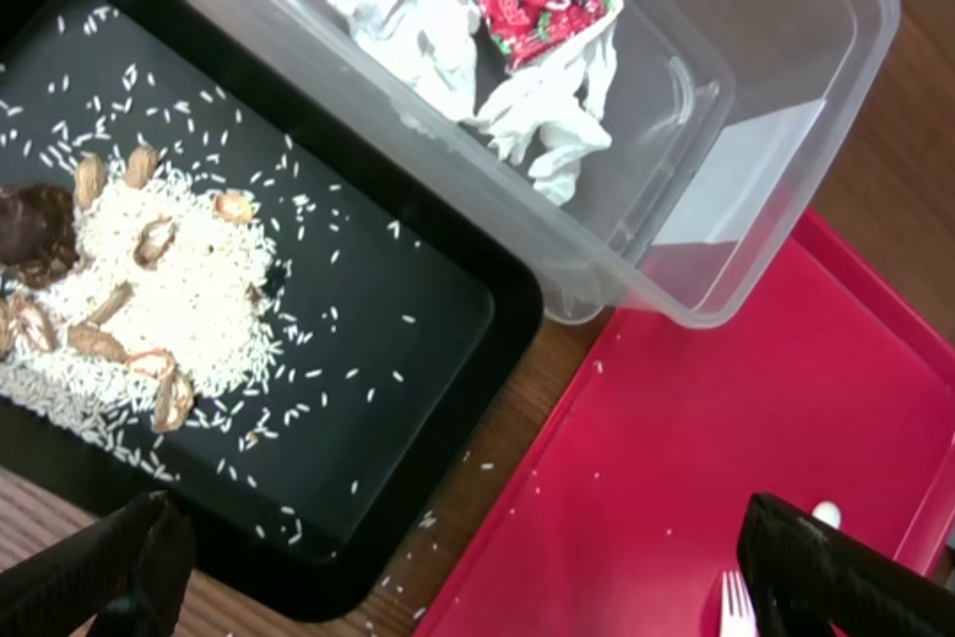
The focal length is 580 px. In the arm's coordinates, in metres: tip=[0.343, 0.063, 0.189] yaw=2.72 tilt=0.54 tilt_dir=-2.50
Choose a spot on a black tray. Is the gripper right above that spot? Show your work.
Black tray: pixel (427, 271)
Where the gripper would land: (351, 392)
Error right in the image ≈ 0.037 m
Error up in the image ≈ 0.061 m
Image right, in the arm's axes = (cos(yaw), sin(yaw)) = (cos(2.72), sin(2.72)) = (-0.912, 0.409)
Image up, in the arm's axes = (-sin(yaw), cos(yaw)) = (-0.409, -0.912)
Move = error right × image right + error up × image up = 0.037 × (-0.912, 0.409) + 0.061 × (-0.409, -0.912) = (-0.059, -0.040) m
Goal = tip + move = (0.343, 0.063) + (-0.059, -0.040) = (0.284, 0.023) m
Length of the move = √((-0.059)² + (-0.040)²) = 0.071 m
Lined up (within 0.02 m)? 0.071 ≥ 0.02, so no
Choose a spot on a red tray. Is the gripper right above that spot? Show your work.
Red tray: pixel (816, 404)
Where the gripper would land: (351, 392)
Error right in the image ≈ 0.296 m
Error up in the image ≈ -0.015 m
Image right, in the arm's axes = (cos(yaw), sin(yaw)) = (cos(2.72), sin(2.72)) = (-0.912, 0.409)
Image up, in the arm's axes = (-sin(yaw), cos(yaw)) = (-0.409, -0.912)
Move = error right × image right + error up × image up = 0.296 × (-0.912, 0.409) + (-0.015) × (-0.409, -0.912) = (-0.264, 0.135) m
Goal = tip + move = (0.343, 0.063) + (-0.264, 0.135) = (0.079, 0.198) m
Length of the move = √((-0.264)² + 0.135²) = 0.297 m
Lined up (within 0.02 m)? 0.297 ≥ 0.02, so no
